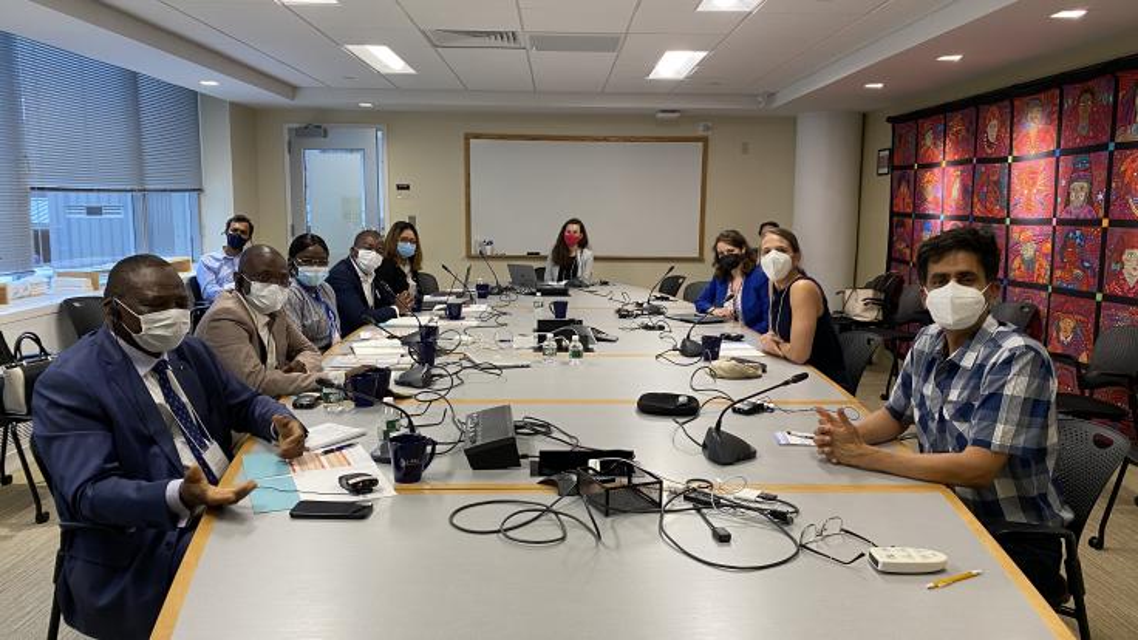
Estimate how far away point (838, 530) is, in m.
1.618
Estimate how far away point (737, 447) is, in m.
2.084
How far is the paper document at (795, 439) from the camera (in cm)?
225.2
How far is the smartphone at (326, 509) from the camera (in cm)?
168.8
